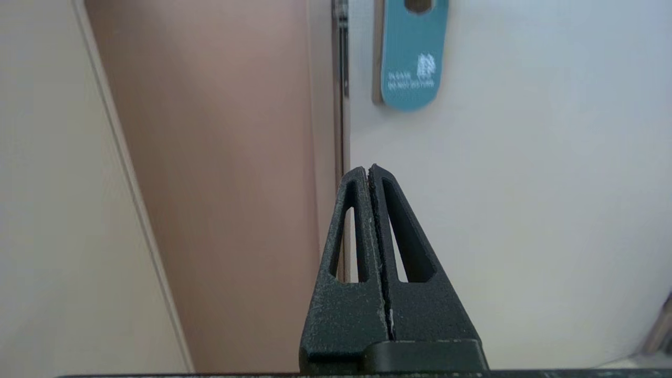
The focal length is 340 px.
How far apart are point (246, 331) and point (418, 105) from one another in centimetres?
53.8

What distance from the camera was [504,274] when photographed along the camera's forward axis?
2.381 ft

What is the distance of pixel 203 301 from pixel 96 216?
0.35 meters

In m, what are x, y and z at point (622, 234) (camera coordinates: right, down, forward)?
(0.644, 0.093, 0.761)

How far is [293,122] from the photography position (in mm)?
535

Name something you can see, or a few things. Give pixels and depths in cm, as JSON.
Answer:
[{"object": "sign", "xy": [411, 58], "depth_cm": 42.1}]

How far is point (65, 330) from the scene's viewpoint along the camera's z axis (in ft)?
0.86

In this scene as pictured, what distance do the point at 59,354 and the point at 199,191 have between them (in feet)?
1.06

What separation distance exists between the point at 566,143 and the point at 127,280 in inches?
28.33

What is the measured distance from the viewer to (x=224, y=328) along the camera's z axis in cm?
66.6

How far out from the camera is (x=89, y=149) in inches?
13.03

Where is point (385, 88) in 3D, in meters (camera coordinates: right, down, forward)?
(0.060, -0.131, 0.425)

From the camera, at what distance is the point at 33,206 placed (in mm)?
247

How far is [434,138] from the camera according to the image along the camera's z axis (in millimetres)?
554

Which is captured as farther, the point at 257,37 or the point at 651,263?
the point at 651,263

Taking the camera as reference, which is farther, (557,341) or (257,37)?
(557,341)

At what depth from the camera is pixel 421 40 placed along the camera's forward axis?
417mm
